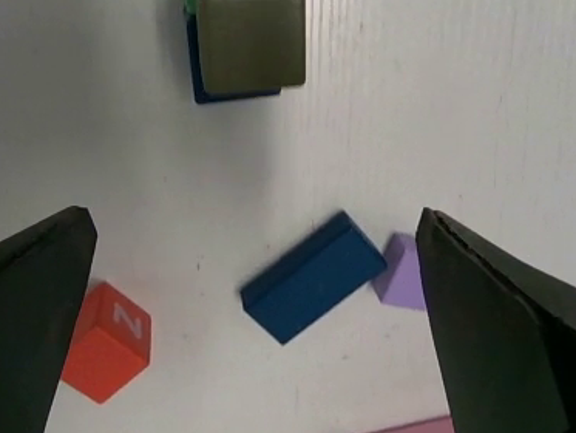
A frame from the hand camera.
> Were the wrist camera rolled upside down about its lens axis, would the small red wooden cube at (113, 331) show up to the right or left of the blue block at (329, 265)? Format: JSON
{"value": "right"}
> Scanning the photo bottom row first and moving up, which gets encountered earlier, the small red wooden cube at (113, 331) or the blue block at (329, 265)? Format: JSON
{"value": "the small red wooden cube"}
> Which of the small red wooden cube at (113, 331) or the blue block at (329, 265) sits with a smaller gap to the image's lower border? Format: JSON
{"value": "the small red wooden cube"}
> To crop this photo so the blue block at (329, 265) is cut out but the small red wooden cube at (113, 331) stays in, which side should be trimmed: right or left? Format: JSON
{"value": "right"}
